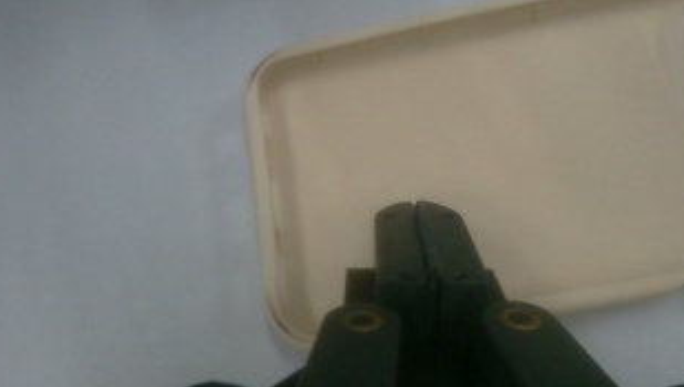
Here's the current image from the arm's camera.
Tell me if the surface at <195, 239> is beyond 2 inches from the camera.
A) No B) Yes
B
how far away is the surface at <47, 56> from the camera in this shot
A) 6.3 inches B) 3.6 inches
A
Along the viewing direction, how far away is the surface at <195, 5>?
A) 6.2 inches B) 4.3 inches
A
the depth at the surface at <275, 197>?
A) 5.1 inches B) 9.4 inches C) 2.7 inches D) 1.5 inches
A
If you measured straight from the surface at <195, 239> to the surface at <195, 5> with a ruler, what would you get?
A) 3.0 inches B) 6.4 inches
A
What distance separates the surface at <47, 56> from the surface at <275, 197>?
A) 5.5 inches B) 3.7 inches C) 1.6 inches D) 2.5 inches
B
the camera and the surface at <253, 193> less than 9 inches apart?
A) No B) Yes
B
